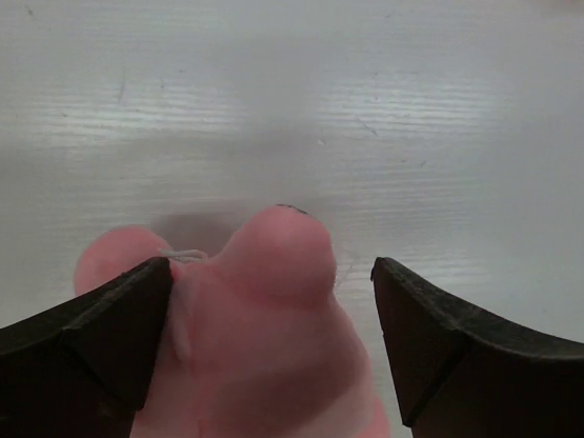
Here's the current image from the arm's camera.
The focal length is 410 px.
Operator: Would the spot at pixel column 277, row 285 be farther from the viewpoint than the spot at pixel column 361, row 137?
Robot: No
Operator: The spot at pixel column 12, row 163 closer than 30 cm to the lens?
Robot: Yes
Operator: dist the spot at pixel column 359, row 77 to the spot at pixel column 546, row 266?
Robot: The distance is about 14.3 cm.
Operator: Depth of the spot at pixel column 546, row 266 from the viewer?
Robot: Its depth is about 22.1 cm.
